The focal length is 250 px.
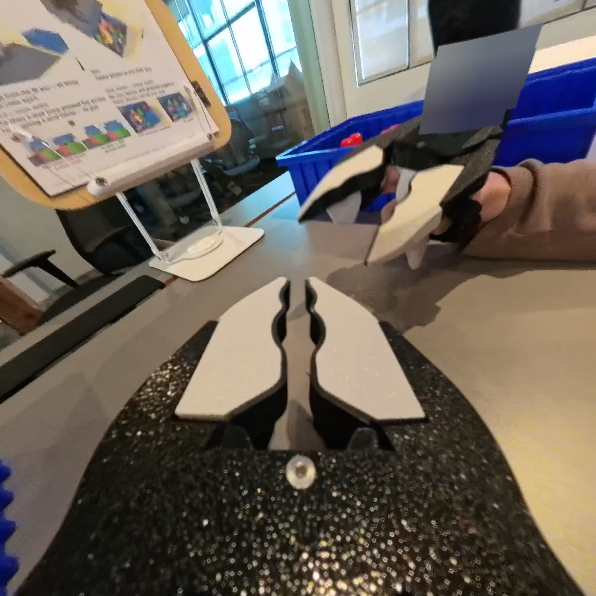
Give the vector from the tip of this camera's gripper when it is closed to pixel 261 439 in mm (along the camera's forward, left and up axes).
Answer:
(39, 27, -112)

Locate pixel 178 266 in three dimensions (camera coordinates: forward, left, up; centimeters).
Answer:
(46.3, 22.2, 5.9)

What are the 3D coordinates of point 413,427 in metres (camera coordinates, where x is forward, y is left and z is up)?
(0.062, -0.029, -0.032)

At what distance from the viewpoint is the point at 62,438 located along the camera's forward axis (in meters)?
0.237

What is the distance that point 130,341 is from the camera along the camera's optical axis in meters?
0.330

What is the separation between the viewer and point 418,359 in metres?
0.080

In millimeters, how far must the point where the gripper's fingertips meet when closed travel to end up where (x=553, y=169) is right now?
240

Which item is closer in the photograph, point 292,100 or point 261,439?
point 261,439

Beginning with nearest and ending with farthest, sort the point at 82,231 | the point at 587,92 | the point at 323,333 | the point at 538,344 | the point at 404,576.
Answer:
the point at 404,576, the point at 323,333, the point at 538,344, the point at 587,92, the point at 82,231

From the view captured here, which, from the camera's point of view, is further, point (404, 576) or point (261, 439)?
point (261, 439)

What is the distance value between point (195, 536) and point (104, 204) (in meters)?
1.663

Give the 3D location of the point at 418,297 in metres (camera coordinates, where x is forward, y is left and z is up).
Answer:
(0.245, -0.118, 0.001)

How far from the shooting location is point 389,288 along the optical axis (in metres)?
0.266

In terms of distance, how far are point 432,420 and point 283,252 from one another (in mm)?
353

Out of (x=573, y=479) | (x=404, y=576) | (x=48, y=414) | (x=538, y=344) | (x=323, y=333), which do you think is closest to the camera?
(x=404, y=576)

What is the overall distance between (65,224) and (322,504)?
6.268 feet

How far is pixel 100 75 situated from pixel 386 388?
523 millimetres

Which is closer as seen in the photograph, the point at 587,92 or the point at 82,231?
the point at 587,92

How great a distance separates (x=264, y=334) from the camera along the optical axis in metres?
0.089

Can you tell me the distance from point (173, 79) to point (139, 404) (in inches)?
21.12

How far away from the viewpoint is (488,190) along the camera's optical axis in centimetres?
19.8

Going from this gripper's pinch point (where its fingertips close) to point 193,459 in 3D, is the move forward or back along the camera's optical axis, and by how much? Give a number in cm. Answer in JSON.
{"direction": "back", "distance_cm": 9.3}

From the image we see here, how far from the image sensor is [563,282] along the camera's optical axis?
21.1 cm

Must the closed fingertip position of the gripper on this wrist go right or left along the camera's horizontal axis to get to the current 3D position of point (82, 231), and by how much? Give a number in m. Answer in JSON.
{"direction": "left", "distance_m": 1.200}

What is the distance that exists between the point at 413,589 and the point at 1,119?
0.504 meters

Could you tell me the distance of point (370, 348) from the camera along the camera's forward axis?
8.4 centimetres

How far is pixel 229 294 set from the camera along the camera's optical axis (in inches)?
13.71
